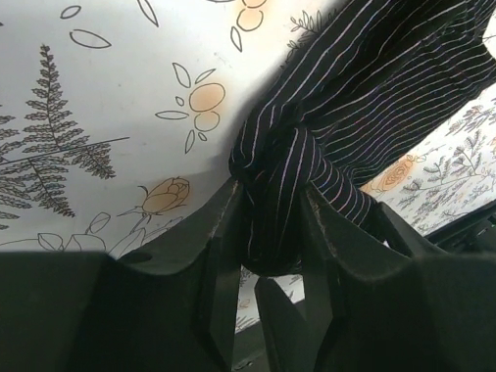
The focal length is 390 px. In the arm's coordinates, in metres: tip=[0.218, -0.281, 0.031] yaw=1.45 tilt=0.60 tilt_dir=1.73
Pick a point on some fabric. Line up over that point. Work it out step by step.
Fabric: at (389, 69)
Going straight down, the gripper lands at: (270, 187)
Gap right in the image ≈ 0.049 m
Gap up in the image ≈ 0.039 m
Image right, in the arm's axes = (cos(yaw), sin(yaw)) = (cos(1.45), sin(1.45)) = (0.121, 0.993)
Image up, in the arm's axes = (-sin(yaw), cos(yaw)) = (-0.993, 0.121)
Move = gap right × image right + gap up × image up = 0.049 × (0.121, 0.993) + 0.039 × (-0.993, 0.121) = (-0.033, 0.053) m
New position = tip + move = (0.218, -0.281) + (-0.033, 0.053) = (0.185, -0.228) m
Distance to move = √((-0.033)² + 0.053²) = 0.062 m
Lined up before the move (within 0.02 m)? 0.062 ≥ 0.02, so no
